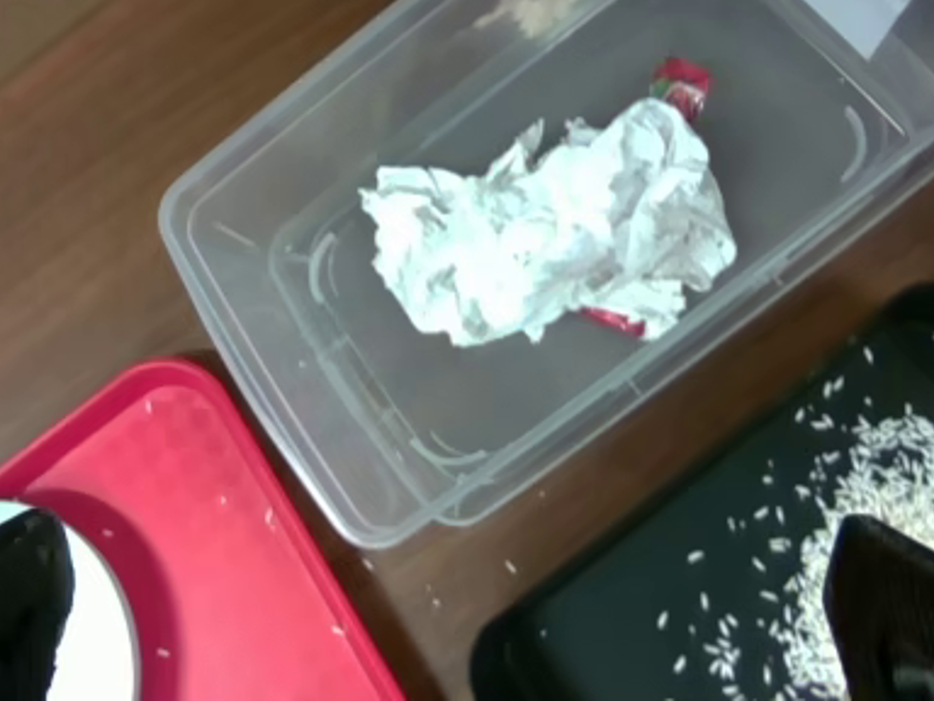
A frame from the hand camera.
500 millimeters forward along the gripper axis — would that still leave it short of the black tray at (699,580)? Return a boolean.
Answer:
false
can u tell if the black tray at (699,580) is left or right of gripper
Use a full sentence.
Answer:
To grasp the black tray at (699,580), the jaws have to slide right.
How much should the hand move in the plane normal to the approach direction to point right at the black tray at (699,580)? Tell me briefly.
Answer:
It's 115 millimeters right and 214 millimeters down.
